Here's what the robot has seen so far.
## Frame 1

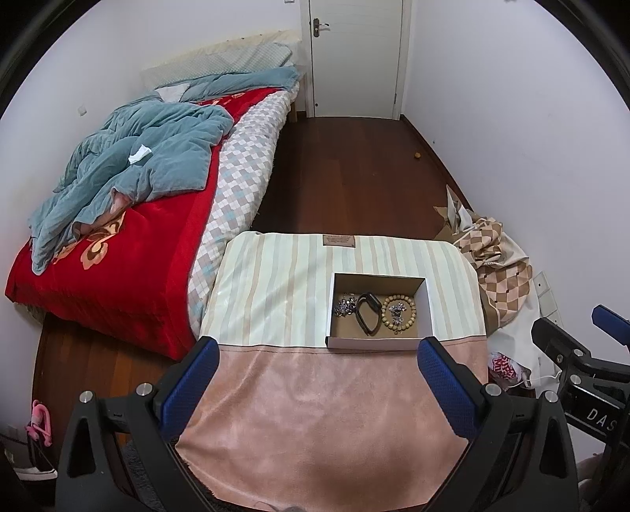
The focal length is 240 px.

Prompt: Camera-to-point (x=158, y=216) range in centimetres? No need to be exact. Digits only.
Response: 55

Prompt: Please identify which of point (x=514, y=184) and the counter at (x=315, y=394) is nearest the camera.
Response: counter at (x=315, y=394)

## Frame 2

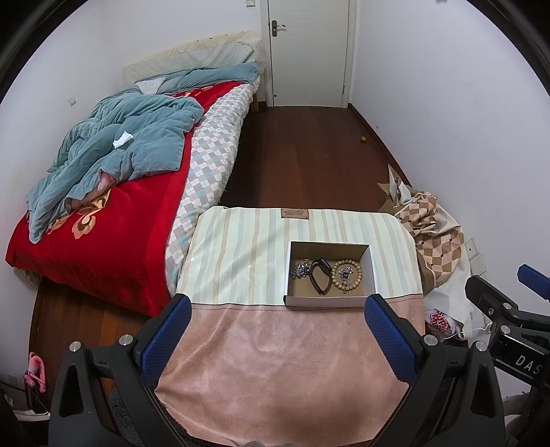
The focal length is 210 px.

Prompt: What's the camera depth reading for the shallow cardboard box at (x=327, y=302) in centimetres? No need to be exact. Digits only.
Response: 38

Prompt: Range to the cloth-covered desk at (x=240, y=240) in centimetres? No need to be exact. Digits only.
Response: 51

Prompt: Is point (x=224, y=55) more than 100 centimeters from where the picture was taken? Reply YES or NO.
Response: YES

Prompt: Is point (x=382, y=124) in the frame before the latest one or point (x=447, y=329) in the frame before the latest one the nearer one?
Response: point (x=447, y=329) in the frame before the latest one

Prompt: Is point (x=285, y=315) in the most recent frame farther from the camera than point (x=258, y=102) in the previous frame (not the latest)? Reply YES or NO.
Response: NO

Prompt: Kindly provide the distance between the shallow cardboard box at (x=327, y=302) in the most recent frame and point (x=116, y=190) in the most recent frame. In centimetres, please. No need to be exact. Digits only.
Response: 75

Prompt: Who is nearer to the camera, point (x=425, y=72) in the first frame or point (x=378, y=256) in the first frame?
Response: point (x=378, y=256) in the first frame

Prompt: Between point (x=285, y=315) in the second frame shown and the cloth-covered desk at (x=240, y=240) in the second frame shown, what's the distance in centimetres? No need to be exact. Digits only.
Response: 21

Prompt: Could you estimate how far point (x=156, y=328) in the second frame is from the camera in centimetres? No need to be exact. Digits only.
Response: 8

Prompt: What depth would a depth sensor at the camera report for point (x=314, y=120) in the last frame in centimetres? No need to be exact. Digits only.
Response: 183

